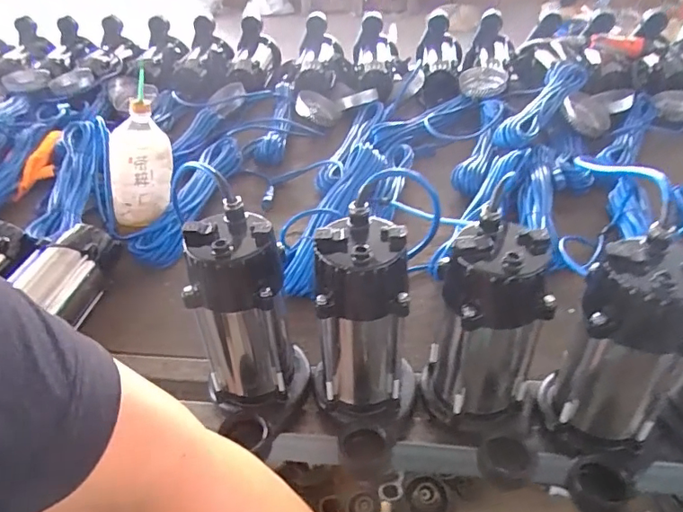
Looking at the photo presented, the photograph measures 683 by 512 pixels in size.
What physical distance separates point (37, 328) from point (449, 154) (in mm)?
903

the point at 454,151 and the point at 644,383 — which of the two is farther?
the point at 454,151

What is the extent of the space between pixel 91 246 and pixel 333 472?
17.66 inches

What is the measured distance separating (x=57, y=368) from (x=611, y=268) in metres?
0.413

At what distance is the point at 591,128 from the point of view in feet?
3.266

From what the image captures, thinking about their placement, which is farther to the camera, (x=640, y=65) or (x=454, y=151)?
(x=640, y=65)

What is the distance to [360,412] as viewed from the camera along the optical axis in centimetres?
55.6

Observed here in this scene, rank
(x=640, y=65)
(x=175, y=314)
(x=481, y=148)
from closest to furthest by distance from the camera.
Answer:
(x=175, y=314)
(x=481, y=148)
(x=640, y=65)

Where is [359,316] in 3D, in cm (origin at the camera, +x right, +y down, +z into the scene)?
(1.6, 5.6, 46.2)

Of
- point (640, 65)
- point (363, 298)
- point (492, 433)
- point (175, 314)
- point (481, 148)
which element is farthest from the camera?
point (640, 65)

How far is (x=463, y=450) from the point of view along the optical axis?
1.794 ft

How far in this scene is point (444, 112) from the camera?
1.068 m

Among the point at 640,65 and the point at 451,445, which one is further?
the point at 640,65

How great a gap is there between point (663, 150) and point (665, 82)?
0.206 meters

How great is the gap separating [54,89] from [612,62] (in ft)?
4.288

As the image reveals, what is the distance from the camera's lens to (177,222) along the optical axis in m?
0.792

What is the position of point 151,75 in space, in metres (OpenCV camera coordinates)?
(-0.488, -0.462, 1.288)

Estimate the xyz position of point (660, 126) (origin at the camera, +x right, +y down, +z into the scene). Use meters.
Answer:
(0.662, -0.269, 1.041)

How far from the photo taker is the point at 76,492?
0.223 metres

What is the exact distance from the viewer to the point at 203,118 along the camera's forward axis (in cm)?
111.4

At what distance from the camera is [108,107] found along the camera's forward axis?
1140mm

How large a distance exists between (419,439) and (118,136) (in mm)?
644

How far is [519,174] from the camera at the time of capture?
0.891 m
